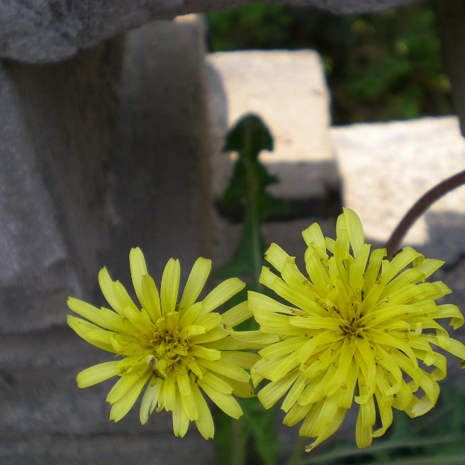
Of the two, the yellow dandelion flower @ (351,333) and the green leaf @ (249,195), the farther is the green leaf.
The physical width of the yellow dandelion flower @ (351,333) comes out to 1.5 inches.
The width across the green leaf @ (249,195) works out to 0.6 inches.
